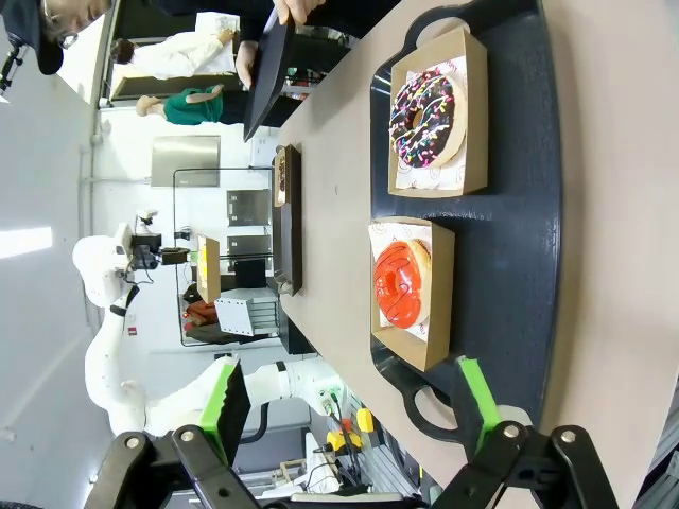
(1) Say which is more distant from the camera: the black tray seen at 520,203 or the red donut seen at 402,284. Tell me briefly.
Solution: the red donut
(2) Work out how far the sprinkled dark donut seen at 430,118 is from the camera's viewpoint. Tell me briefly.
Solution: Estimated at 1.0 ft.
(3) Which sits closer to the camera, the surface at 76,222 or the surface at 58,455, in this frame? Answer in a sentence.
Solution: The surface at 58,455 is the nearer one.
(4) Which is closer to the camera if you compare the surface at 40,442 and the surface at 52,267? Answer in a sentence.
Solution: It looks like the surface at 40,442 is nearer.
